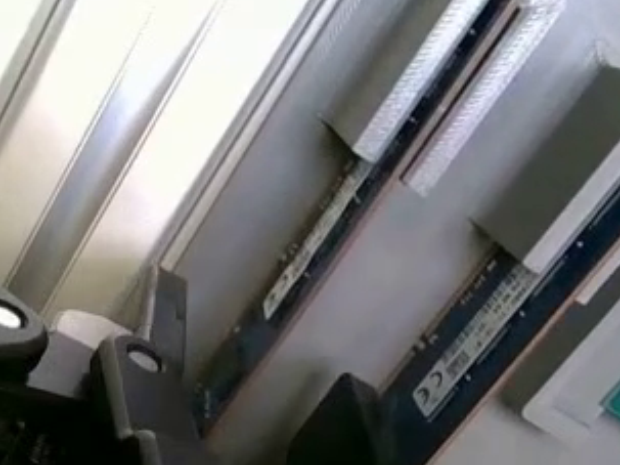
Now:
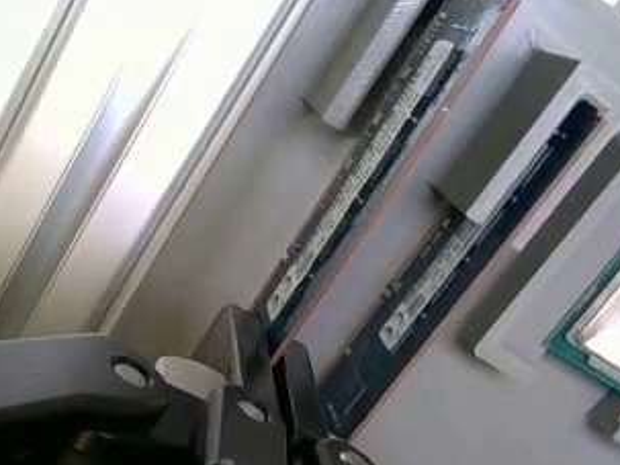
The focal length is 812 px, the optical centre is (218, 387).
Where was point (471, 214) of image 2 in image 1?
[529, 260]
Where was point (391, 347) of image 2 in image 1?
[428, 412]
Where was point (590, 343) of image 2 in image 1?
out of view
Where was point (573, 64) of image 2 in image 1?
out of view
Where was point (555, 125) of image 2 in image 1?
out of view
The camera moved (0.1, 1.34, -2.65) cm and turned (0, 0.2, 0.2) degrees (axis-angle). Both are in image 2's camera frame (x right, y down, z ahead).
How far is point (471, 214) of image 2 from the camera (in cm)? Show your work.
Match in image 1: (529, 260)
Lens distortion: small
Without the rotation = (529, 260) rotated by (0, -0.2, -0.2) degrees = (525, 259)
Shift in x = 525 − 471 = 54 px
Pixels from centre = 525 − 218 = 307 px
Depth = (focal length × move right − pixels from centre × move ahead) ÷ shift = (812 × 0.1 − 307 × (-2.65)) ÷ 54 = (81.2 − (-813.55)) ÷ 54 = 894.75 ÷ 54 = 16.6 cm
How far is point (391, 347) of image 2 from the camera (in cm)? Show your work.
Match in image 1: (428, 412)
Lens distortion: small
Without the rotation = (428, 412) rotated by (0, -0.2, -0.2) degrees = (425, 411)
Shift in y = 411 − 347 = 64 px
Pixels from centre = 411 − 387 = 24 px
Depth = (focal length × move down − pixels from centre × move ahead) ÷ shift = (812 × 1.34 − 24 × (-2.65)) ÷ 64 = (1088.08 − (-63.6)) ÷ 64 = 1151.68 ÷ 64 = 18.0 cm
